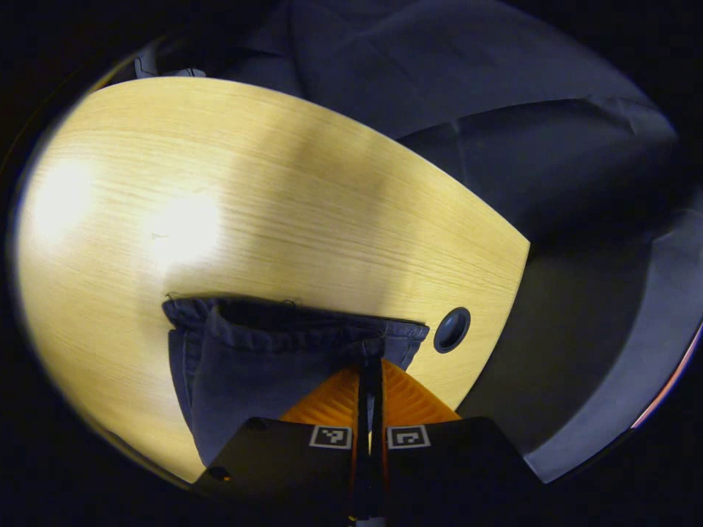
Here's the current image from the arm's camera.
[request] I want to know how far the spot at column 348, row 233 is from the camera. A rough figure will do.
[reply] Around 15 centimetres.
[request] Depth estimate for the spot at column 522, row 316, please. A rough figure will do.
[reply] Depth: 29 centimetres.
[request] I'd like to know the distance between the spot at column 351, row 443 and the spot at column 535, row 189. A rough figure will do.
[reply] They're about 47 centimetres apart.
